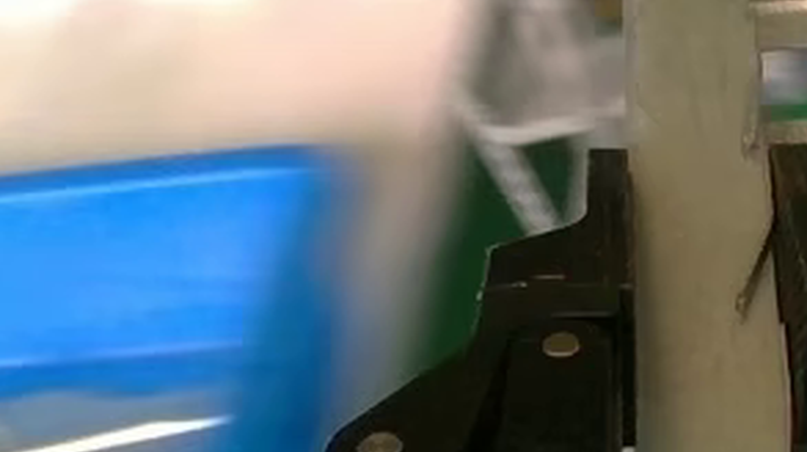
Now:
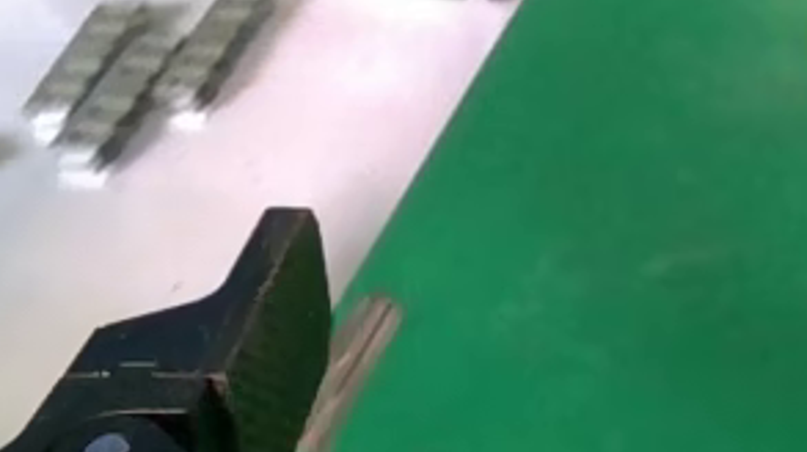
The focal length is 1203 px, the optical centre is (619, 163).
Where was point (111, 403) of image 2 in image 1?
on the gripper
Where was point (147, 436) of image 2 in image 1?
on the gripper
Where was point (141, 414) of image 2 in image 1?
on the gripper
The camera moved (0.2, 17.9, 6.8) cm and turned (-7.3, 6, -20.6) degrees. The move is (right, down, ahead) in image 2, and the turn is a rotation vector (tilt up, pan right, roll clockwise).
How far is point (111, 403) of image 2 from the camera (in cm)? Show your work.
Same point in image 1: it moves with the camera, so can't triangulate
Depth ≈ 11.4 cm
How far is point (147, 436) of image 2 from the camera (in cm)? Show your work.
Same point in image 1: it moves with the camera, so can't triangulate
Depth ≈ 10.6 cm
